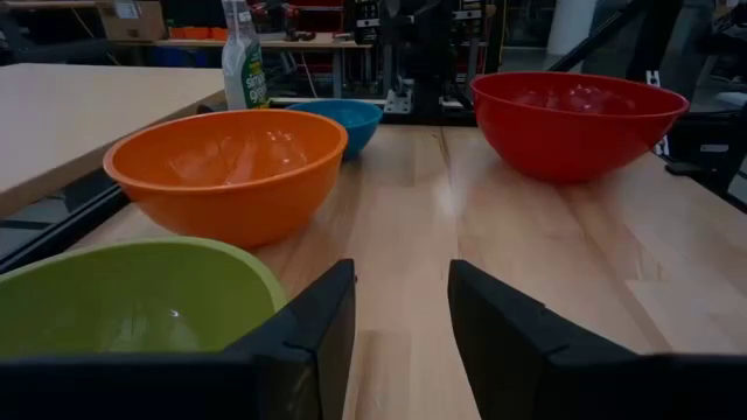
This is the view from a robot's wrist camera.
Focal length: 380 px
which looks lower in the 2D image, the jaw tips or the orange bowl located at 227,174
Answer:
The jaw tips.
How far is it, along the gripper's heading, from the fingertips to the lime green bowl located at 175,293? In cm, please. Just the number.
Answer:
12.0
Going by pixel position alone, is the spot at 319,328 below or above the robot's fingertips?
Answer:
Below.
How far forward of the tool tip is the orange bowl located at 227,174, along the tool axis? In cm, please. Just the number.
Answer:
31.7
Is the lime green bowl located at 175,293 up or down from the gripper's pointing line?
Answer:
down
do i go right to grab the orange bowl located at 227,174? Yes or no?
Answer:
No.
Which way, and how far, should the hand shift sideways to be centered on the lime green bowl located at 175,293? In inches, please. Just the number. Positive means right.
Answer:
-5.7
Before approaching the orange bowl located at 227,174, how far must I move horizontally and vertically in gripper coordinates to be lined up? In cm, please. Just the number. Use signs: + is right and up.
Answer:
(-18.0, -4.8)
